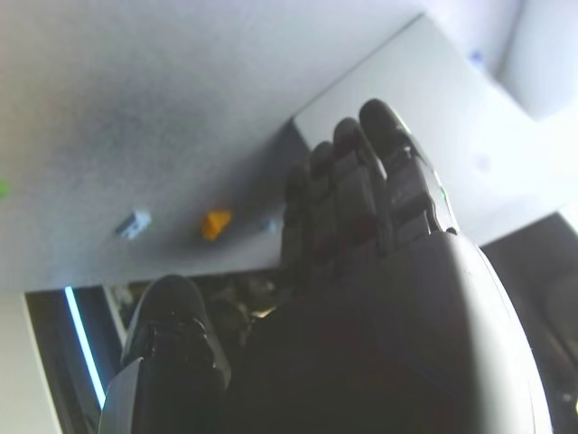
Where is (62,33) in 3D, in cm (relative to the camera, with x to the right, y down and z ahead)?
(-11.6, -9.3, 13.6)

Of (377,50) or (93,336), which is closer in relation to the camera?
(377,50)

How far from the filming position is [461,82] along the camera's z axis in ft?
0.730

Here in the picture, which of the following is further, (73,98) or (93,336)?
(93,336)

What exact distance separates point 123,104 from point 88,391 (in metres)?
0.539

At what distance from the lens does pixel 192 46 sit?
0.173 m

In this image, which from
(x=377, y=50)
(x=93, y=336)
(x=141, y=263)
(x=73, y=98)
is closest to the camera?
(x=73, y=98)

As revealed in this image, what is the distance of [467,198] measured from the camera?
0.210 m

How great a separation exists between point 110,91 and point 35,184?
9.5cm

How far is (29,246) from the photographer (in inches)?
10.18

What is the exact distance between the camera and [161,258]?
0.414m

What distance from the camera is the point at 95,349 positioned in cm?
54.6

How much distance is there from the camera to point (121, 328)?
0.612 m

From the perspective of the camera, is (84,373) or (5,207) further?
(84,373)

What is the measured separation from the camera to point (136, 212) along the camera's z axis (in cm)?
29.3

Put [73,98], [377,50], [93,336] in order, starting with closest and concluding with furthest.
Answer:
[73,98] < [377,50] < [93,336]

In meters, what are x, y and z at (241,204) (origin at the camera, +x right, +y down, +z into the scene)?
(-0.088, -0.034, 0.385)

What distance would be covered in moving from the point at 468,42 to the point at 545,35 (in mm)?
83

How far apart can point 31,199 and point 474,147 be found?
32.5 centimetres

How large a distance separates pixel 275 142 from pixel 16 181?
7.92 inches

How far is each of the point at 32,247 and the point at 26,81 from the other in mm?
180

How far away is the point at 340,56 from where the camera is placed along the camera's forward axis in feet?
0.784

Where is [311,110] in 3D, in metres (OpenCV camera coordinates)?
(0.002, -0.108, 0.268)
